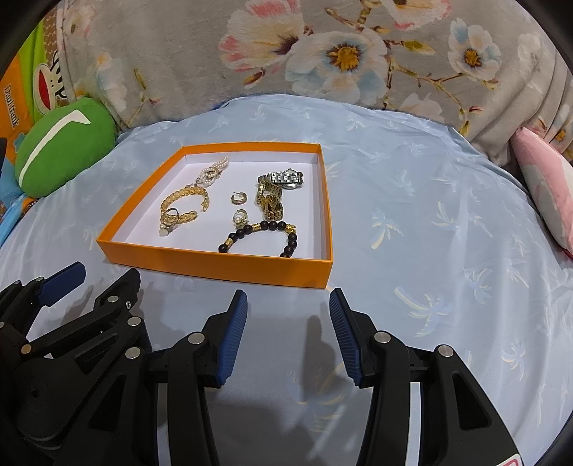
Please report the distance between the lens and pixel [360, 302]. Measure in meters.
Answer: 0.151 m
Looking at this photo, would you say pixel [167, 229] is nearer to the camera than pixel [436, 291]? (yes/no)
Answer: no
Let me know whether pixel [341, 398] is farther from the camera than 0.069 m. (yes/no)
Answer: yes
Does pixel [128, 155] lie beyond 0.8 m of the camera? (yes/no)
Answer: no
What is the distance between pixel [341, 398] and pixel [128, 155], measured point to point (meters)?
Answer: 0.501 m
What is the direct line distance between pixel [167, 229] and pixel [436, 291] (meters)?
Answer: 0.257 m
